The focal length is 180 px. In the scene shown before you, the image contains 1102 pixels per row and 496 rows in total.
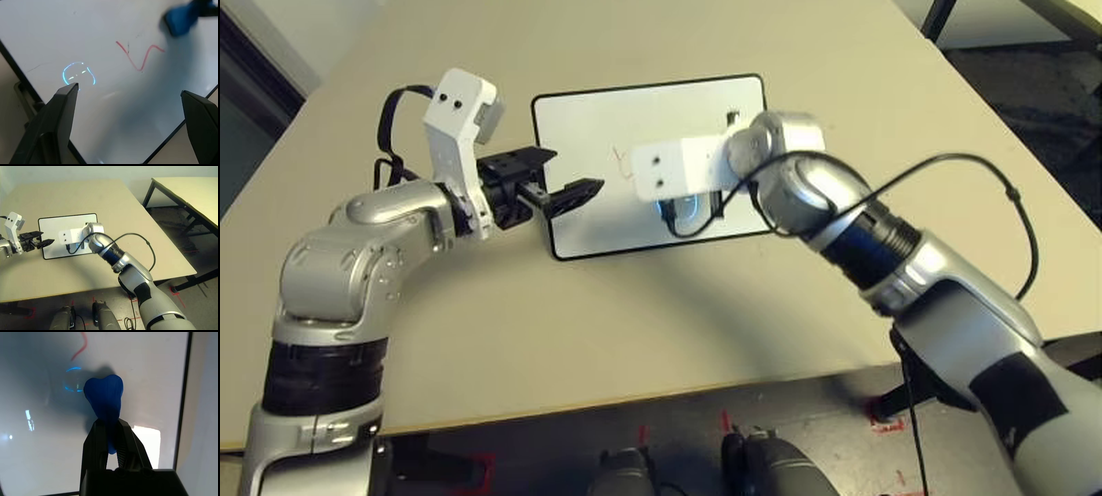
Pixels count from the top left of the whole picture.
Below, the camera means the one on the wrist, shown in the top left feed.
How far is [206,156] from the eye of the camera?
8.7 cm

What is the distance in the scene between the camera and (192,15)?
0.733ft

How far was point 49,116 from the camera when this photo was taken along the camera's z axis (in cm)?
8.6

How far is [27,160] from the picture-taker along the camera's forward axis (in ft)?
0.214

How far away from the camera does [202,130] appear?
9.3 cm

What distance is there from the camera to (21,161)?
65mm

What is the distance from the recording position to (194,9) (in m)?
0.222

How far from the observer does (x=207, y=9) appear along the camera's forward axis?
21.5 centimetres
